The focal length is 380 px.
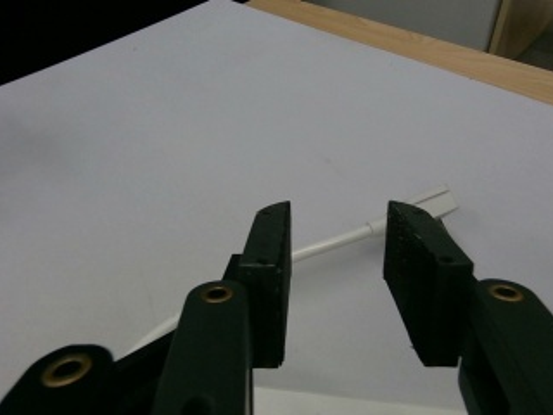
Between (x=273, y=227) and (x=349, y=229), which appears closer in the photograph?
(x=273, y=227)

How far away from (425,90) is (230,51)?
0.23 metres

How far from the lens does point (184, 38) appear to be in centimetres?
48.5

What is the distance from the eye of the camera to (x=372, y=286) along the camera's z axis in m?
0.21

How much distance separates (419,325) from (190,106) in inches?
13.32

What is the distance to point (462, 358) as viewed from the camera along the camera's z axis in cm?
7.0

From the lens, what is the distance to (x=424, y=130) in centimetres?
30.1

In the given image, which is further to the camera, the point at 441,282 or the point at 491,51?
the point at 491,51

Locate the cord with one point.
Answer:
[336, 244]

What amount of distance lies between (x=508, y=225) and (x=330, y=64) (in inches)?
9.80

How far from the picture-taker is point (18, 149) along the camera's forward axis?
1.186 ft

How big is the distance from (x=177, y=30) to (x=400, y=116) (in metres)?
0.34

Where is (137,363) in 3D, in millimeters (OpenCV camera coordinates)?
(-23, 26, 65)

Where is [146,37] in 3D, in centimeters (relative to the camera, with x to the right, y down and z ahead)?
(-17.0, -22.4, 50.6)

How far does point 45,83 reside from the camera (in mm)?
447

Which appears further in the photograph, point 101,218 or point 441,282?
point 101,218

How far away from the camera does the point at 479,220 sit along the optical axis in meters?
0.23

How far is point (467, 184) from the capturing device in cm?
25.5

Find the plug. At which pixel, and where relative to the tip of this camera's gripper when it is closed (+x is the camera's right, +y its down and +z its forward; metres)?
(441, 204), offset (0.076, -0.008, 0.095)
